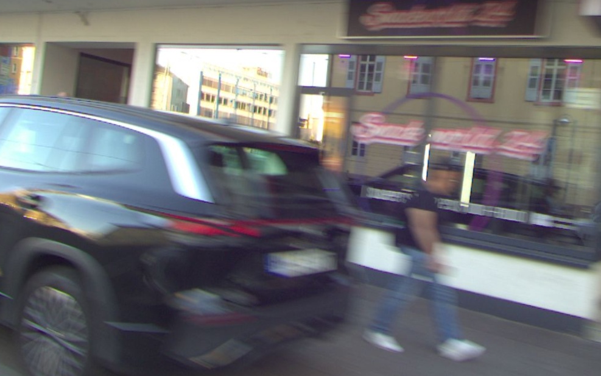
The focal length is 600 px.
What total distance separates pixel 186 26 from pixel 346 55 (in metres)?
2.99

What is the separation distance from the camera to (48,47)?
11.6 meters

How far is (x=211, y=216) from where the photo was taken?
300cm

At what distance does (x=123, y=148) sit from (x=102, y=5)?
7.28 m

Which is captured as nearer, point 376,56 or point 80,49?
point 376,56

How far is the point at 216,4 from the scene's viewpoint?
8.77 meters

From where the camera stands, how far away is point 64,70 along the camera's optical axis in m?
11.9

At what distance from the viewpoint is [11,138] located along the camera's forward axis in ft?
13.7

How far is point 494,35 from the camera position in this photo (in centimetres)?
613

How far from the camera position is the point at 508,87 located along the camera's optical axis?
1152 inches

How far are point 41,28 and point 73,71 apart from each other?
36.4 inches

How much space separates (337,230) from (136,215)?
1.20 meters

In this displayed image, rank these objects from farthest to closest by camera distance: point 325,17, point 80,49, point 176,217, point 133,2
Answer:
point 80,49 → point 133,2 → point 325,17 → point 176,217

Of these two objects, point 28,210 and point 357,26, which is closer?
point 28,210

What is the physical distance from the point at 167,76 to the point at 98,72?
6.77 m

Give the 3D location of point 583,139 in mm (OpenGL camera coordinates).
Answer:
(13297, 2201, -26984)

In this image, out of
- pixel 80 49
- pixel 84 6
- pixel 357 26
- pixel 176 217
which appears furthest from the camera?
pixel 80 49

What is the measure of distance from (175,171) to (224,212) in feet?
1.20

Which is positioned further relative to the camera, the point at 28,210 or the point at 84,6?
the point at 84,6

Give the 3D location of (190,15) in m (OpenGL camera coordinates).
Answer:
(-1.63, 2.51, -9.23)

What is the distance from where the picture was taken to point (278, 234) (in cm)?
330

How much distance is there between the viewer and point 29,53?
47.6 feet

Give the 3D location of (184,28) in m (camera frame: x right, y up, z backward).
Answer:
(-1.73, 2.34, -9.30)
